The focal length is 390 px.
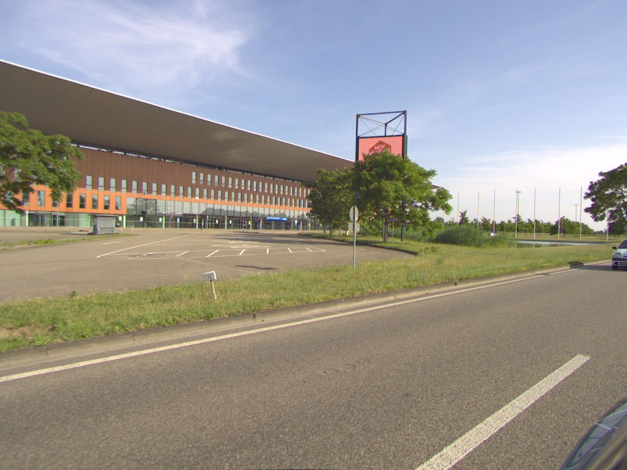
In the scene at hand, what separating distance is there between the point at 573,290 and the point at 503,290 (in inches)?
75.8

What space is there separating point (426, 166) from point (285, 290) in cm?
3444

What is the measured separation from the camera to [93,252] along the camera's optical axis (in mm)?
19116

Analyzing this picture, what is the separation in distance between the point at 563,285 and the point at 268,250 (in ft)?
52.1

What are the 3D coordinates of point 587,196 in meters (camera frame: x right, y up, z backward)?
(43.11, 5.94, -63.52)

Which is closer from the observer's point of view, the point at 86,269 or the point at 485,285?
the point at 485,285

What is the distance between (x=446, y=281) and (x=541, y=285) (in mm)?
2799

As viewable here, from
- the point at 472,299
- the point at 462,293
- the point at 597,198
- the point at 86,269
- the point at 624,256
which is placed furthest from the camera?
the point at 597,198

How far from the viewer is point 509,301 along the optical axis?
875 centimetres

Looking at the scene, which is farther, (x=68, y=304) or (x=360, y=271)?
(x=360, y=271)

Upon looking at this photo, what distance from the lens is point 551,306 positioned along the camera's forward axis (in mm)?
8243

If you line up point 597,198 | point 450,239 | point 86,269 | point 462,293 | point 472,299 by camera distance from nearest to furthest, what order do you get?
point 472,299
point 462,293
point 86,269
point 450,239
point 597,198

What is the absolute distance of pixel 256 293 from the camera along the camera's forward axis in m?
8.69

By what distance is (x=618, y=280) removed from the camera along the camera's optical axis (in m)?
12.8

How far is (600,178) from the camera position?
62774mm

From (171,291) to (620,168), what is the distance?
229 feet

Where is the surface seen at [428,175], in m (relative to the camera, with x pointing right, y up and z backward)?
(11.36, 5.67, -39.07)

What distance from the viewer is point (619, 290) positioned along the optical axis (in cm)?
1067

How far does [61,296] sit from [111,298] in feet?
7.47

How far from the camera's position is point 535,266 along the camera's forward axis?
15.9m

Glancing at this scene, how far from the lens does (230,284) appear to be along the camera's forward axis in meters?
9.48

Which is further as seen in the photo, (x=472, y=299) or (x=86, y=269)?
(x=86, y=269)

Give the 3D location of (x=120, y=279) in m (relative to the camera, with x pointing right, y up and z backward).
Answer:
(-5.67, -1.26, -11.19)
